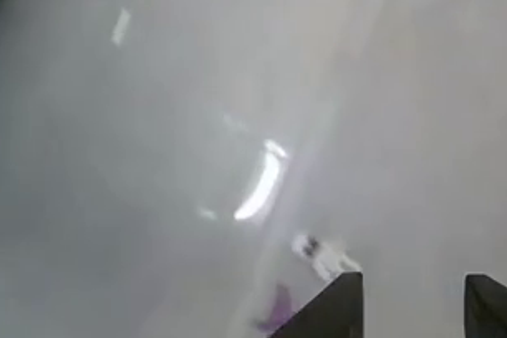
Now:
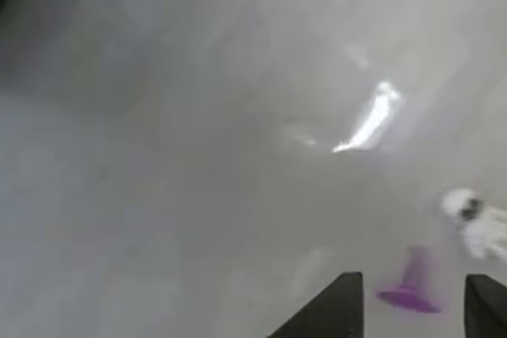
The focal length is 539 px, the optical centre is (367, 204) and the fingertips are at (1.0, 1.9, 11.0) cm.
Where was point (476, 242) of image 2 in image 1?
[326, 271]
